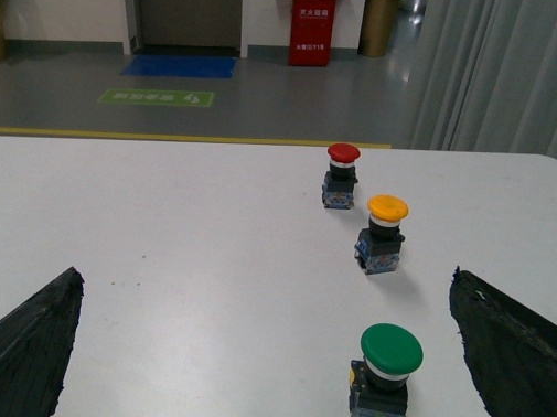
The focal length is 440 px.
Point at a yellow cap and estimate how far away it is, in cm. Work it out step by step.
Position in the image: (389, 209)
Opposite edges: (368, 201), (407, 214)
Span in pixels = √((407 - 368)² + (214 - 201)²) = 41 px
Real span ≈ 3.6 cm
Depth = focal length · real span / span in pixels = 440 · 3.6 / 41 = 38.6 cm
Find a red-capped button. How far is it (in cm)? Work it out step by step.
Position in the image: (345, 153)
Opposite edges: (329, 153), (360, 153)
Span in pixels = 360 - 329 = 31 px
Real span ≈ 3.7 cm
Depth = focal length · real span / span in pixels = 440 · 3.7 / 31 = 52.5 cm
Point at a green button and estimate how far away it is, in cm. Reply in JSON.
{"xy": [392, 349], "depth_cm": 26.9}
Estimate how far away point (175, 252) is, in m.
0.469
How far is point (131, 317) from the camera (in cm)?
39.0
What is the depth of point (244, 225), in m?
0.511
